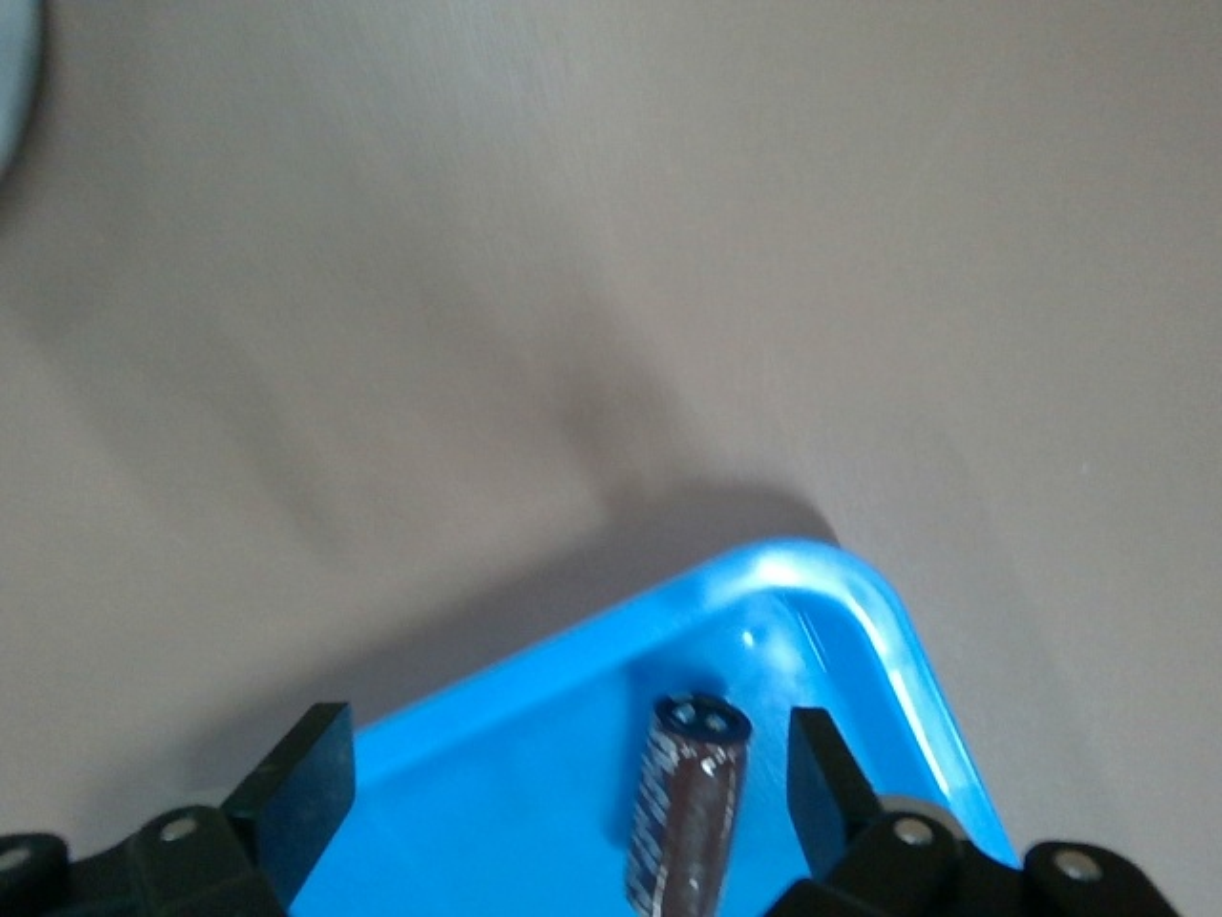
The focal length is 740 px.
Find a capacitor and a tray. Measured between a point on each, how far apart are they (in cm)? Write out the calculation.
Capacitor: pixel (686, 805), depth ≈ 20.6 cm
Tray: pixel (497, 805), depth ≈ 23.3 cm
Offset in the image plane ≈ 5.9 cm
Depth offset = 23.3 − 20.6 = 2.7 cm
Straight-line distance = √(offset in the image plane² + depth offset²) = √(5.9² + 2.7²) = 6.5 cm
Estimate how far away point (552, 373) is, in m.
0.213
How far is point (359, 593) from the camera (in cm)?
22.2
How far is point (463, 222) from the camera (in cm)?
20.5
